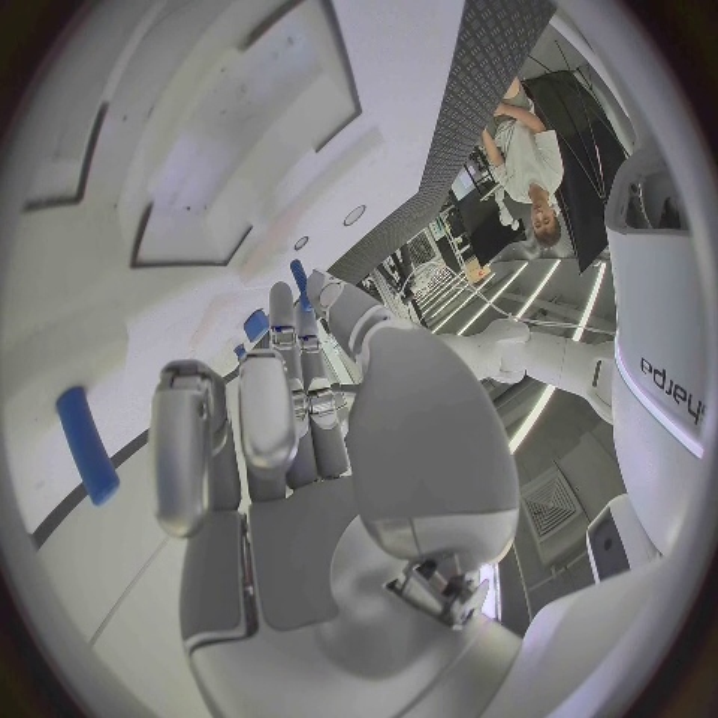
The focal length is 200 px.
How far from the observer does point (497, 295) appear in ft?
10.262

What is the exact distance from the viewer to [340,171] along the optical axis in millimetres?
92

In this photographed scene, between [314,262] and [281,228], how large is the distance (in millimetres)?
90

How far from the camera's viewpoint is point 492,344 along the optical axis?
37.1cm

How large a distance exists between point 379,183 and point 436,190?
0.675 feet

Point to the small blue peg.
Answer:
(87,446)

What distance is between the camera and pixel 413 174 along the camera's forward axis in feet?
0.527

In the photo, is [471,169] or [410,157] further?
[471,169]

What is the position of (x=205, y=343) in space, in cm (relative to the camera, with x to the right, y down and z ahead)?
(-13.3, -1.1, 15.7)

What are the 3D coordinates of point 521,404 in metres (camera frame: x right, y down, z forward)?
(2.791, 0.607, 2.595)

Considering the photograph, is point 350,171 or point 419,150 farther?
point 419,150

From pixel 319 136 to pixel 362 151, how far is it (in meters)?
0.054

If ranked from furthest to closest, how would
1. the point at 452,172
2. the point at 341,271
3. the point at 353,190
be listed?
the point at 341,271 → the point at 452,172 → the point at 353,190

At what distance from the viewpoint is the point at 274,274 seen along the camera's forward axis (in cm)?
14.8

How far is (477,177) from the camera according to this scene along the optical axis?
5.654 feet

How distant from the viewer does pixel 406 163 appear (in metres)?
0.131

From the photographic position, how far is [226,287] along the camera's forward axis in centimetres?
11.4

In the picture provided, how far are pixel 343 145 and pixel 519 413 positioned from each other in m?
3.725
